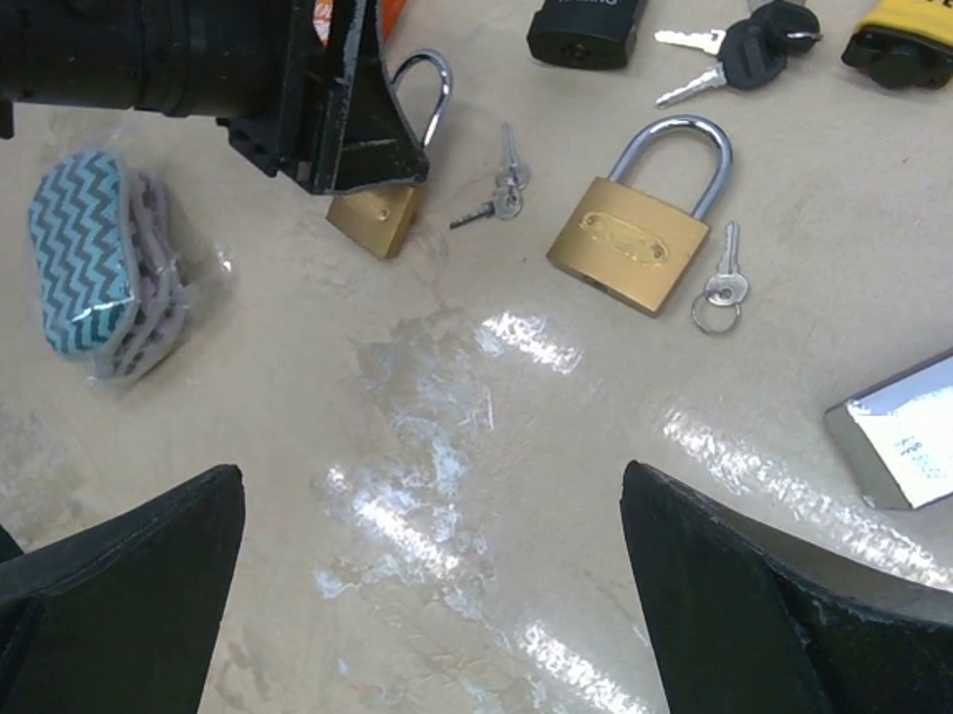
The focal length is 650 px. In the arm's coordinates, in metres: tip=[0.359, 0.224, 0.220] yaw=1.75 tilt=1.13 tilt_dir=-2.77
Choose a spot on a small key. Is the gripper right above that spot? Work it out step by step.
Small key: pixel (726, 289)
Where the gripper would land: (582, 515)
Offset right in the picture ≈ 0.078 m
Offset up in the picture ≈ 0.110 m
Picture right, in the arm's axes = (cos(yaw), sin(yaw)) = (cos(1.75), sin(1.75)) = (-0.178, 0.984)
Picture up, in the arm's axes = (-sin(yaw), cos(yaw)) = (-0.984, -0.178)
Move = offset right * picture right + offset up * picture up = 0.078 * (-0.178, 0.984) + 0.110 * (-0.984, -0.178) = (-0.122, 0.057) m
Goal = tip + move = (0.359, 0.224) + (-0.122, 0.057) = (0.237, 0.281) m
Length of the move = sqrt((-0.122)^2 + 0.057^2) = 0.135 m
Lined up (within 0.02 m)? 0.135 >= 0.02, so no
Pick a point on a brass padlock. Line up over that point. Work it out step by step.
Brass padlock: pixel (627, 241)
Where the gripper would land: (582, 515)
Offset right in the picture ≈ 0.033 m
Offset up in the picture ≈ 0.136 m
Picture right, in the arm's axes = (cos(yaw), sin(yaw)) = (cos(1.75), sin(1.75)) = (-0.178, 0.984)
Picture up, in the arm's axes = (-sin(yaw), cos(yaw)) = (-0.984, -0.178)
Move = offset right * picture right + offset up * picture up = 0.033 * (-0.178, 0.984) + 0.136 * (-0.984, -0.178) = (-0.140, 0.008) m
Goal = tip + move = (0.359, 0.224) + (-0.140, 0.008) = (0.219, 0.232) m
Length of the move = sqrt((-0.140)^2 + 0.008^2) = 0.140 m
Lined up to begin with (within 0.02 m)? 0.140 >= 0.02, so no
